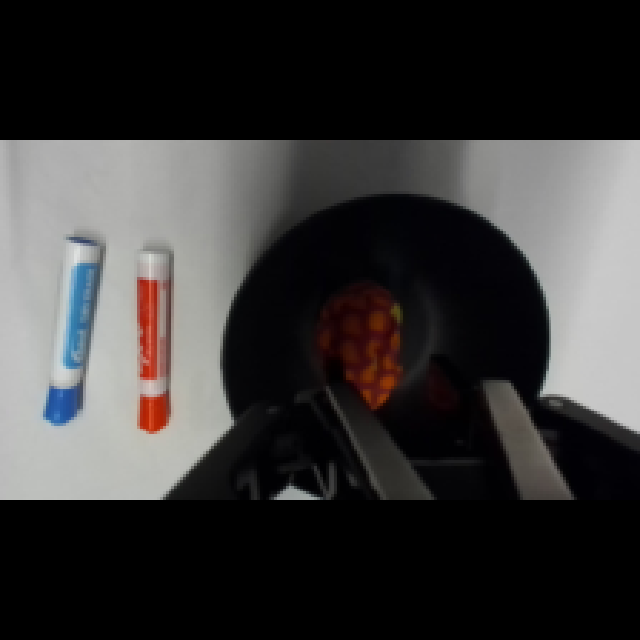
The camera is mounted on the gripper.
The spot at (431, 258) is 0.019 m above the table.
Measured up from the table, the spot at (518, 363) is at 0.051 m.
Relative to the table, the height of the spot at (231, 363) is 0.056 m.
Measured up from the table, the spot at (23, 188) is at 0.000 m.
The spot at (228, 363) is 0.058 m above the table.
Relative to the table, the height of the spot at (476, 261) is 0.042 m.
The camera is 0.227 m above the table.
